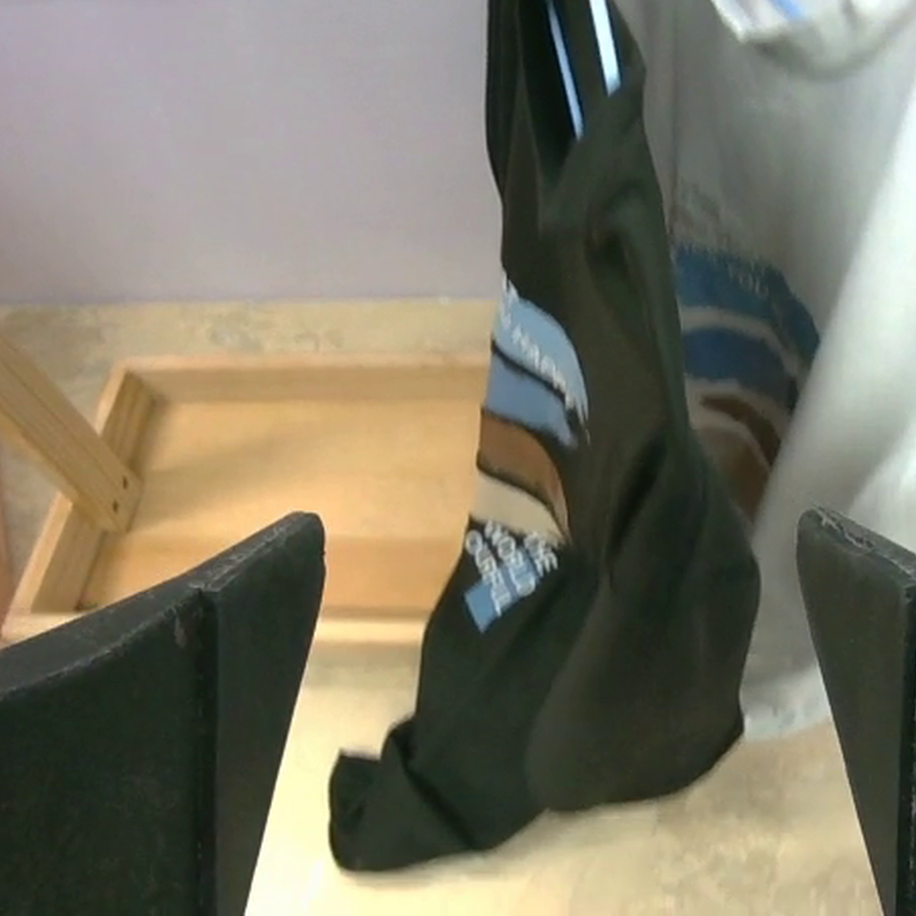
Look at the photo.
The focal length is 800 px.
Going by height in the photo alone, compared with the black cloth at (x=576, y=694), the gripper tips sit higher.
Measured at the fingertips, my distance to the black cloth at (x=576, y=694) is 18.6 centimeters.
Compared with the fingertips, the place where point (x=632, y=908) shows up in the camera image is lower.
